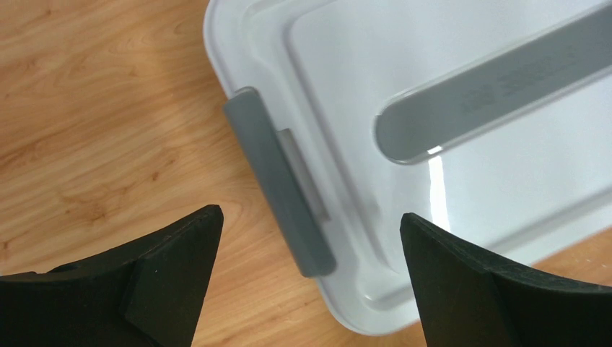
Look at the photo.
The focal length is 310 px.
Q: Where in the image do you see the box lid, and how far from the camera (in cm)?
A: 505,181, 16.5 cm
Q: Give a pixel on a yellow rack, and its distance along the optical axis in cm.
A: not in view
